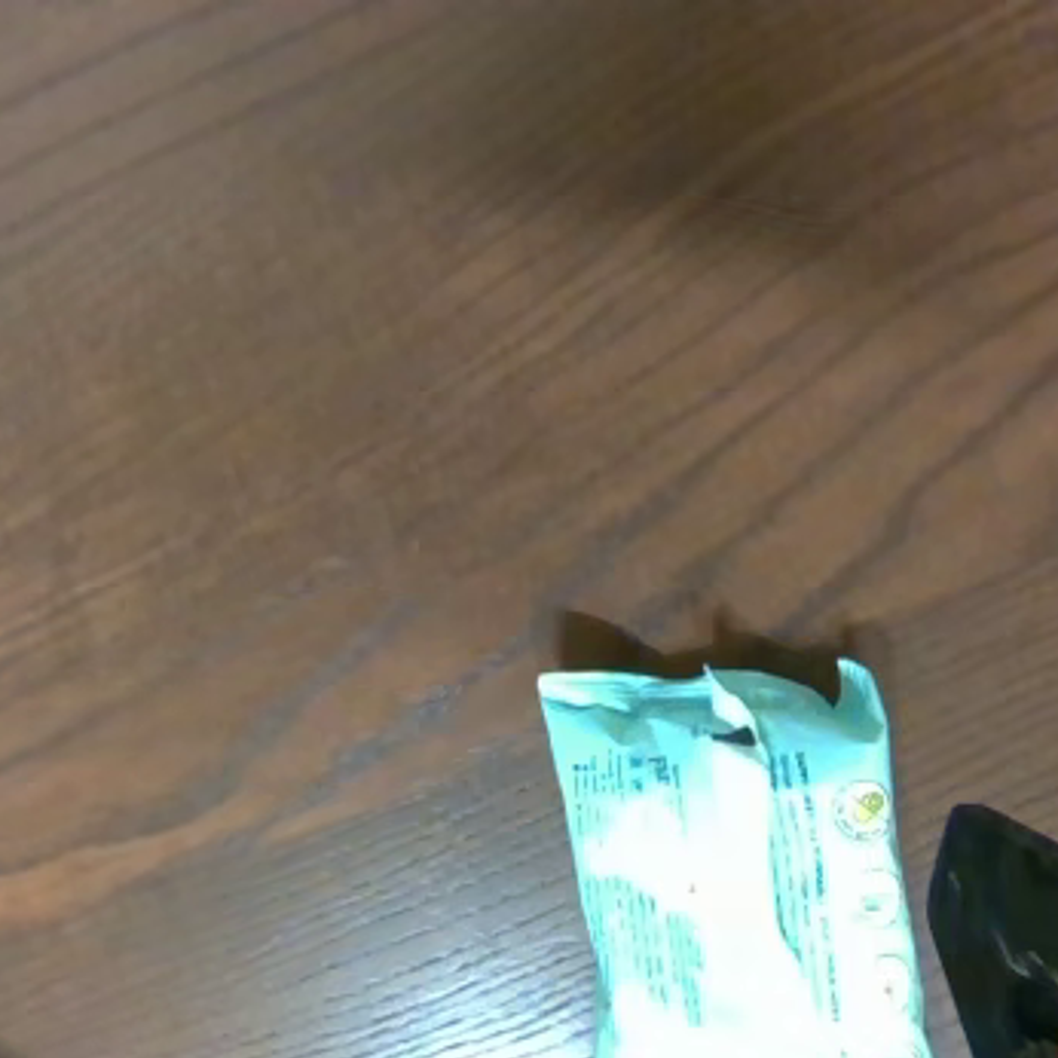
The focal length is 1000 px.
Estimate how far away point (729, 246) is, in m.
0.247
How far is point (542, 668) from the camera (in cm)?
25.6
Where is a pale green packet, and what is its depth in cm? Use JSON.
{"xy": [729, 784], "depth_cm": 21.9}
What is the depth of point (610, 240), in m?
0.255
